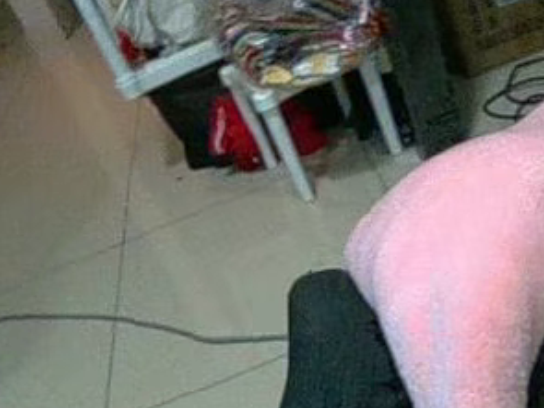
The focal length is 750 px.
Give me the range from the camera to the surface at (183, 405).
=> 112.7 cm
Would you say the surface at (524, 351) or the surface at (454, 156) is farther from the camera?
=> the surface at (454, 156)
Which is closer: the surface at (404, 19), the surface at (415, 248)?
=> the surface at (415, 248)
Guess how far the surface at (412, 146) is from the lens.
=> 148.0 cm
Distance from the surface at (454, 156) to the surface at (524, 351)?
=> 3.0 cm
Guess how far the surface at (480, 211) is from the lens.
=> 7.0 cm
